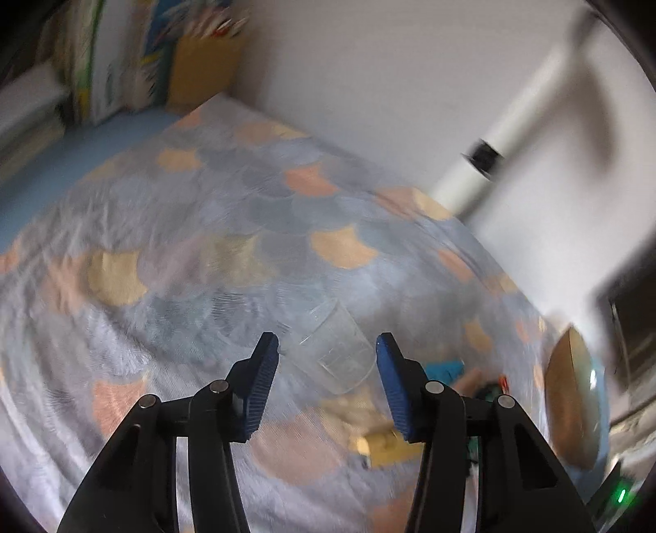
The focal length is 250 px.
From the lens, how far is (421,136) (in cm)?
28.2

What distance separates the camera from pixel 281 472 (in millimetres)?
106

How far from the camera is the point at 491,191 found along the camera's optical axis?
292 mm

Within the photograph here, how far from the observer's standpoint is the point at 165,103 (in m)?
0.249

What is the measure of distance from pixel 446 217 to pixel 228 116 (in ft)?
0.958

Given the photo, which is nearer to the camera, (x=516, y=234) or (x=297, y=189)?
(x=297, y=189)

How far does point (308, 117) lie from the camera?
315 millimetres

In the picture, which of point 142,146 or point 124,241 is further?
point 142,146

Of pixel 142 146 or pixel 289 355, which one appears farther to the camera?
pixel 142 146

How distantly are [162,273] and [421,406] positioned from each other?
0.164 meters

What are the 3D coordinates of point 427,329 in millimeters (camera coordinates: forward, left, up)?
(205, -91, -50)

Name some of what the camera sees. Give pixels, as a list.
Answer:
- bowl (568,398)
- clear glass cup (334,349)

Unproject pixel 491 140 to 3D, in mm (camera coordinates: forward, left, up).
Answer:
(194, -176, 141)

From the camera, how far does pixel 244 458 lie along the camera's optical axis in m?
0.104

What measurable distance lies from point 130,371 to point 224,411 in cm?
8.6

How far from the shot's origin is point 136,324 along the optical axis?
0.385ft

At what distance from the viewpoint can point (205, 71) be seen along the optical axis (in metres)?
0.226

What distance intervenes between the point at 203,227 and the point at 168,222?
0.099 feet
